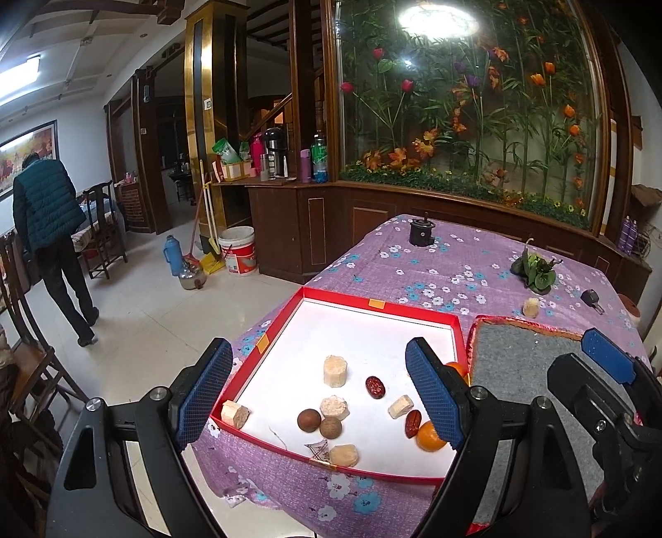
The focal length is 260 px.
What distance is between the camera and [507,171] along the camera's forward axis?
3.621ft

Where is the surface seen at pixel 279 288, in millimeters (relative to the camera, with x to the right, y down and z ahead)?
(-291, 133, 1918)

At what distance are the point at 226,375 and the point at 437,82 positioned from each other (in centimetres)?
162.0

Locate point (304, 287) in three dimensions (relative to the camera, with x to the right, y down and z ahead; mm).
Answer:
(-23, 27, 424)

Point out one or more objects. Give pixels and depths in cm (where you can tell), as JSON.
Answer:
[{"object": "red tray", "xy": [418, 311], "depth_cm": 37.6}, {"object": "teal jacket", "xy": [46, 207]}]

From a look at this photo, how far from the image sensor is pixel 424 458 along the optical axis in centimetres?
18.8

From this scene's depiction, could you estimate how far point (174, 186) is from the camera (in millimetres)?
4182

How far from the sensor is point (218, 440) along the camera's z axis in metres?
0.22

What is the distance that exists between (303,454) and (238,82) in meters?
2.53

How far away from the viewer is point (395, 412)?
0.23 meters

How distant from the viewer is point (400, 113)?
1253 millimetres

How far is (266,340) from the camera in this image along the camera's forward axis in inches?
12.73

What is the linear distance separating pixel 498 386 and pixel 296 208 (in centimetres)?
153.3

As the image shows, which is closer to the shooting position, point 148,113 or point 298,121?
point 298,121

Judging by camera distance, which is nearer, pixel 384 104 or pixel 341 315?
pixel 341 315

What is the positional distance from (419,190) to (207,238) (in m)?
1.87

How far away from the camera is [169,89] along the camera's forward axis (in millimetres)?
3032

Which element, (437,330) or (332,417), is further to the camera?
(437,330)
